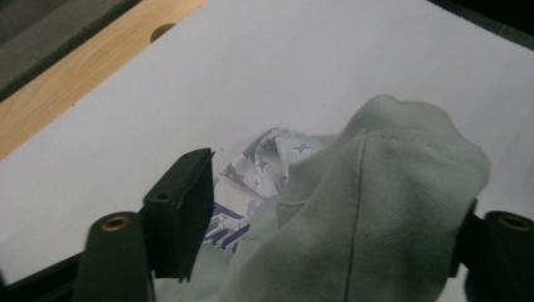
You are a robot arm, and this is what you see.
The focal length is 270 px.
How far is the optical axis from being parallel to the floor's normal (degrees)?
22
